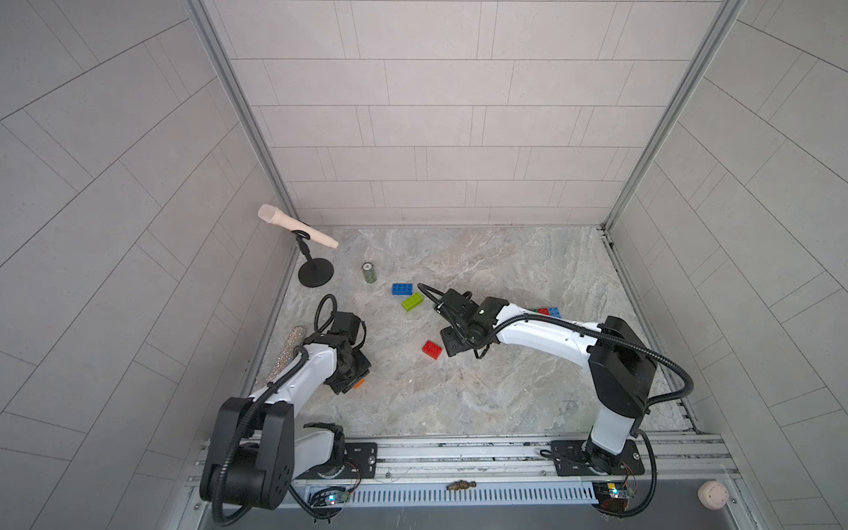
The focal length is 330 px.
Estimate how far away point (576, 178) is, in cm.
109.5
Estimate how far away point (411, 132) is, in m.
0.961
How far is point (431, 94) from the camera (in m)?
0.886
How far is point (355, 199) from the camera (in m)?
1.152
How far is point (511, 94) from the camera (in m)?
0.884
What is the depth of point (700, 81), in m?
0.823
